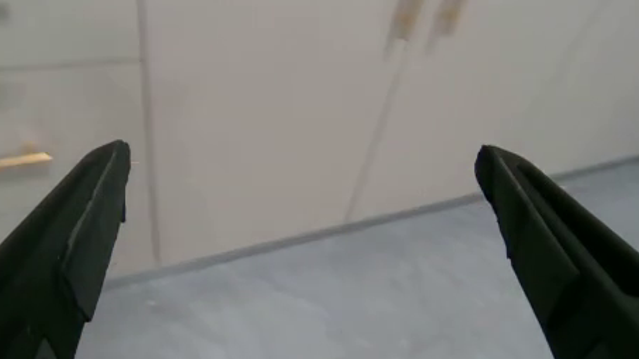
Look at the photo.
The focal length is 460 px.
Question: More than 200cm between the camera and the surface at [341, 324]?
Answer: No.

Question: Which lies at a shorter distance from the camera: the surface at [373, 338] or the surface at [199, 223]? Use a full sentence.
Answer: The surface at [373, 338] and the surface at [199, 223] differ in depth, and the closer of them is the surface at [199, 223].

Question: Please identify which of the surface at [192, 176] and the surface at [224, 65] is nearest the camera. Use a full sentence.
Answer: In this photo, of the surface at [192, 176] and the surface at [224, 65], the one closer to the camera is the surface at [224, 65].

Question: I need the actual distance from the surface at [394, 180] to the surface at [156, 61], not the on-screen one. (Unit: centimeters) Use a full sentence.
Answer: The Euclidean distance from the surface at [394, 180] to the surface at [156, 61] measures 64.2cm.

Question: Quick one: depth of the surface at [394, 180] in centimeters? Use a full sentence.
Answer: The photo places the surface at [394, 180] at a depth of 107.0cm.

Question: Depth to the surface at [156, 61], please. (Unit: centimeters) Use a full sentence.
Answer: The photo places the surface at [156, 61] at a depth of 57.6cm.

